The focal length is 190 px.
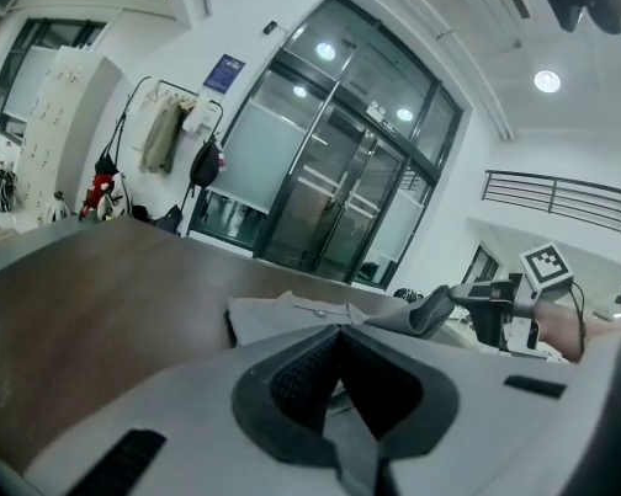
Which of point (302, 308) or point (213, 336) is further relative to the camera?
point (302, 308)

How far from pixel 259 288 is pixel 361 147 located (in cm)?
268.8

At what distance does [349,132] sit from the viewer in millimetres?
2329

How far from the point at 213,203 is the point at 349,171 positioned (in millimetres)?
1925

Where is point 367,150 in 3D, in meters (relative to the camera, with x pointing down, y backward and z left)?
(-1.465, -2.483, -0.838)

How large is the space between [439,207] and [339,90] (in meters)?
2.59

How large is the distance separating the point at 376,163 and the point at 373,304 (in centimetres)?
258.7

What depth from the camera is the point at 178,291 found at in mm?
309

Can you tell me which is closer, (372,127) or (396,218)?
(372,127)

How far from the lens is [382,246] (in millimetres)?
3206

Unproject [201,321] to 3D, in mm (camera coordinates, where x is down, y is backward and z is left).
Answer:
(118, -273, 174)

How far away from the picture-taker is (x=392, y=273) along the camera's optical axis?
340.8 cm

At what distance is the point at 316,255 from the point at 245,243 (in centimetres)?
104.7

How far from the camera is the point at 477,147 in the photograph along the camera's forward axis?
8.760 feet

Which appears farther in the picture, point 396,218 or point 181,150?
point 396,218

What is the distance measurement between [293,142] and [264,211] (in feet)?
3.28

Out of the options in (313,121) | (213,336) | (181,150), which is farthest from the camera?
(313,121)

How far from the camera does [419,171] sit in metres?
2.88

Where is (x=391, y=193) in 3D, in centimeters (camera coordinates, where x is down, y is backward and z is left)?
(-89.0, -279.5, -131.9)

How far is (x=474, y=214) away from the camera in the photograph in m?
3.01

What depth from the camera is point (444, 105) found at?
259.3cm

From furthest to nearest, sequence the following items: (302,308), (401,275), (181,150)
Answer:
1. (401,275)
2. (181,150)
3. (302,308)

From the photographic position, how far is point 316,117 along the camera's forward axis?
7.007 feet
